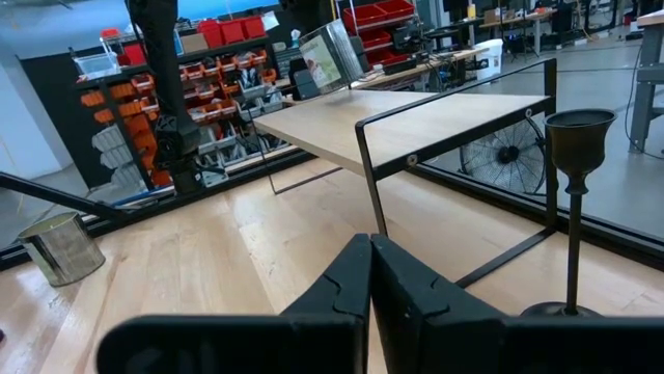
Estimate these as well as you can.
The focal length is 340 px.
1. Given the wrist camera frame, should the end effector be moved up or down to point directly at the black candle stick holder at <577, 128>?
up
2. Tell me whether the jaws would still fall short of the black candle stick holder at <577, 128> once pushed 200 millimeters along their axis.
no
